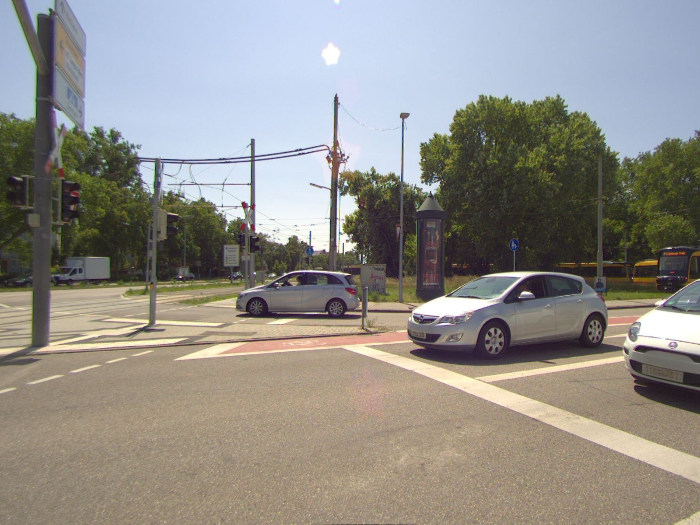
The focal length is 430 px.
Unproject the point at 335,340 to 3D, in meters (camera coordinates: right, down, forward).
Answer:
(-0.29, 1.56, 9.03)

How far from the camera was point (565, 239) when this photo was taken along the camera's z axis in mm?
45314

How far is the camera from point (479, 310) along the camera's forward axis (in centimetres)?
715

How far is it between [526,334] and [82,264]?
56992 millimetres

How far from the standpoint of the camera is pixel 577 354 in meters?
7.34

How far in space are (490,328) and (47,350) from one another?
7.88 m

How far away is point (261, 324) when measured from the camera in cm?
1154

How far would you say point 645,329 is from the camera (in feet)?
16.9

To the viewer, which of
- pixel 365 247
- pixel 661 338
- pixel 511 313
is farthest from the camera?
pixel 365 247

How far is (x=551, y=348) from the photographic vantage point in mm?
7798

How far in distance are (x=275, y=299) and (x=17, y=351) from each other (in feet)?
24.8

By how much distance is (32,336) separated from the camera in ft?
27.8

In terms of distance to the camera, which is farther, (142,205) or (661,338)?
(142,205)

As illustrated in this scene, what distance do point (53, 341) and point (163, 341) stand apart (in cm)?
205

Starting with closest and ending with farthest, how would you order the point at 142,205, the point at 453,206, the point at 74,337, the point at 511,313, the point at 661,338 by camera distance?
the point at 661,338
the point at 511,313
the point at 74,337
the point at 453,206
the point at 142,205

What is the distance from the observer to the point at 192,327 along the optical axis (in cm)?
1117

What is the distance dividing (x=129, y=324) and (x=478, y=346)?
29.6ft

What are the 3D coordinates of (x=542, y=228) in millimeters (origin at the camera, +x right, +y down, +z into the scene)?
(18198, -3089, 39869)

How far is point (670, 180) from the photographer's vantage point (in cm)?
6266

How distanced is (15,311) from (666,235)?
73.3 m

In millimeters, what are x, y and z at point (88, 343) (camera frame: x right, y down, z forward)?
(-5080, 1510, 8622)

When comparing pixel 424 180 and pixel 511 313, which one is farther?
pixel 424 180
